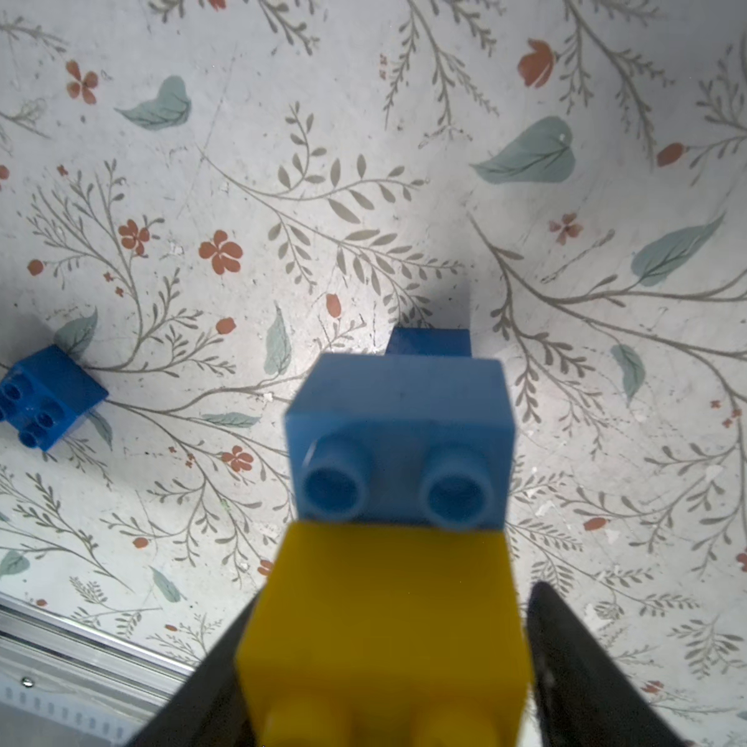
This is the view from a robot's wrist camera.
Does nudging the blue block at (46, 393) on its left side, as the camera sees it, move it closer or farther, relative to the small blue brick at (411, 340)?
closer
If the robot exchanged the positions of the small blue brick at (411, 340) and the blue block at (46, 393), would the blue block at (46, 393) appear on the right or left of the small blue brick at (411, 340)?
right
